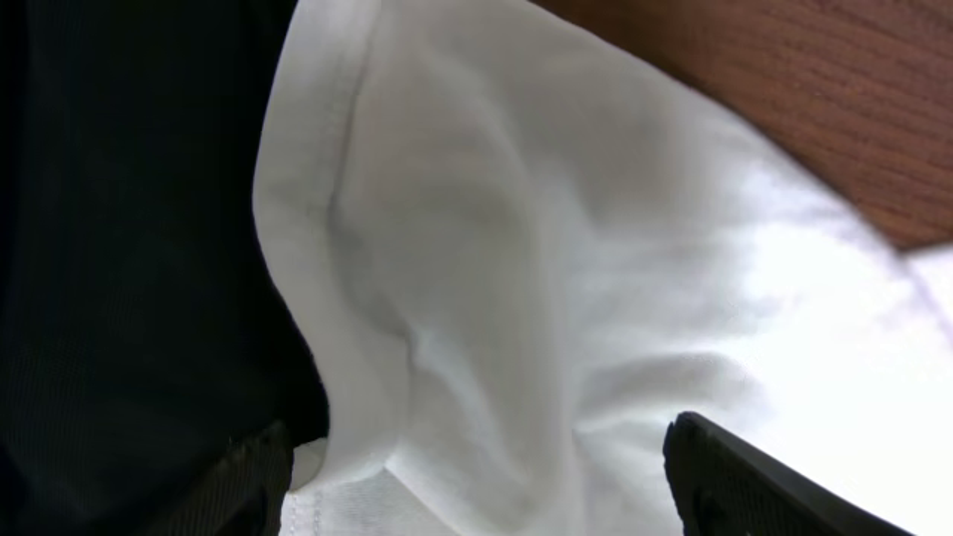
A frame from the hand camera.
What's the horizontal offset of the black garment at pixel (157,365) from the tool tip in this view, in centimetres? Best guess: 9.0 cm left.
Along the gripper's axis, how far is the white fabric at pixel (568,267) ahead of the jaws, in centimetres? 6.1 cm or so.
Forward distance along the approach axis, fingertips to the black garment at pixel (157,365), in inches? About 1.5 in along the axis.
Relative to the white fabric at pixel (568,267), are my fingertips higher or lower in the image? In the image, the fingertips appear lower than the white fabric at pixel (568,267).
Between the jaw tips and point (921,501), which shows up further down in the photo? Point (921,501) is further down in the photo.
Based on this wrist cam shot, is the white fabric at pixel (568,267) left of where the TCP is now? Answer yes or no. No.
